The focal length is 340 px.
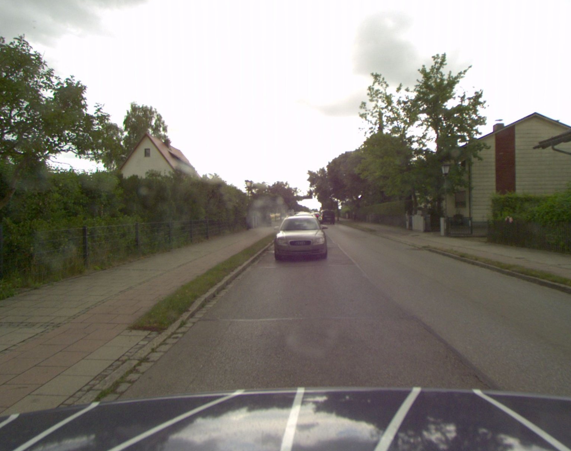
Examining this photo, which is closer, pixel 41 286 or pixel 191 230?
pixel 41 286

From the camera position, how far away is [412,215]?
27.2 metres

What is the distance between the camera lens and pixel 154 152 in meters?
35.0

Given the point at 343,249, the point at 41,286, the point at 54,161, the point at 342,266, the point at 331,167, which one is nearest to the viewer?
the point at 54,161

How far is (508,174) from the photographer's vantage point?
25.1m

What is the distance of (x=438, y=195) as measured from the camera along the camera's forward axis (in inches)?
1060

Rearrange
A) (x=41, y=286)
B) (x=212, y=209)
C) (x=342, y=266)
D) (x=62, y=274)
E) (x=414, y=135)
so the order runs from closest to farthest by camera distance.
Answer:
(x=41, y=286) < (x=62, y=274) < (x=342, y=266) < (x=212, y=209) < (x=414, y=135)

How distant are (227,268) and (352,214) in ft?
190

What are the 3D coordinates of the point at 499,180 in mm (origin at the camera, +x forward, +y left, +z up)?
(25300, -16445, 3411)

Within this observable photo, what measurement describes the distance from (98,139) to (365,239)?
50.4ft

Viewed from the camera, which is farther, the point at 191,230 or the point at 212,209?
the point at 212,209

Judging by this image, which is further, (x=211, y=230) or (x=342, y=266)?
(x=211, y=230)

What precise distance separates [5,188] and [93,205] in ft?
12.2

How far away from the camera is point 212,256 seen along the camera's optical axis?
12.4 meters

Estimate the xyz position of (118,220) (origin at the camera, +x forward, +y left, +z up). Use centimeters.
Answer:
(1139, 539, 18)

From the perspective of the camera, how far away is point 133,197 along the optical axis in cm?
1292

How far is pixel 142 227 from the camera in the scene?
12.4 meters

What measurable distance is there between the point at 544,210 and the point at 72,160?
13744 millimetres

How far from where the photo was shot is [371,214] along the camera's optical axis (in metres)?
43.7

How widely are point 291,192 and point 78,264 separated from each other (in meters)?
62.6

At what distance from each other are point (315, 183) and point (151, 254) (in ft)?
182

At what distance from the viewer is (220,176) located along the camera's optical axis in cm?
2407

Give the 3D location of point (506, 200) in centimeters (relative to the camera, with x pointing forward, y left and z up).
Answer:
(1848, -1240, 141)
